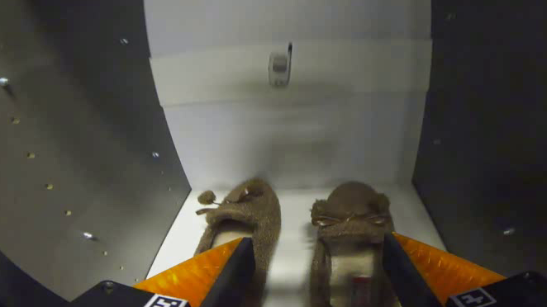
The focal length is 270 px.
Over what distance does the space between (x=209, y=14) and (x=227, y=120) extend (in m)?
0.154

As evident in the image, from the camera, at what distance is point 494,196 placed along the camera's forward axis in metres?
0.165

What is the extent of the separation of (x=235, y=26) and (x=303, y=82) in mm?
108

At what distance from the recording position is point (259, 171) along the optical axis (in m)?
0.389

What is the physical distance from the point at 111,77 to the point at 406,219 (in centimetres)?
39.2

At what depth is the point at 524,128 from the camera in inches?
4.96

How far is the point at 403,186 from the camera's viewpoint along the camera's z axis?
0.353 metres

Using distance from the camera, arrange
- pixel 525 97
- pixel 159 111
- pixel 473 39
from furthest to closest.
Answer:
pixel 159 111, pixel 473 39, pixel 525 97

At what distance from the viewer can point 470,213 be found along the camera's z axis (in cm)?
20.3

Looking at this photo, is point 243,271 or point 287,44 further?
point 287,44

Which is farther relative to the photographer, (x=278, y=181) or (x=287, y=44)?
(x=278, y=181)

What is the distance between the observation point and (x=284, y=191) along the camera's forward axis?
394 mm

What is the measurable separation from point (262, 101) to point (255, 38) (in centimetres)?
8.8

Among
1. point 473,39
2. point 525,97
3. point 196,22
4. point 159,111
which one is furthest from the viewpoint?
point 159,111

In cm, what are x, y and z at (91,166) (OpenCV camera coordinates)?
(-17.8, 1.9, 22.0)

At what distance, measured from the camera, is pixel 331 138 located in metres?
0.340

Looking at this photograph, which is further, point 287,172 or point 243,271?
point 287,172

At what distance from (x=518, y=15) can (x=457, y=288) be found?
19.8cm

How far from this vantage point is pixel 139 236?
0.276m

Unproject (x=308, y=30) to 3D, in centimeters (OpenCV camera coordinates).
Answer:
(3.4, -15.1, 26.3)

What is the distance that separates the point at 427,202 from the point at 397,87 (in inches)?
6.90

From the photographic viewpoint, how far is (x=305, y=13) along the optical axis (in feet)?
0.827

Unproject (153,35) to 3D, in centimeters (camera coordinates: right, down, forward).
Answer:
(-15.7, -16.1, 28.6)
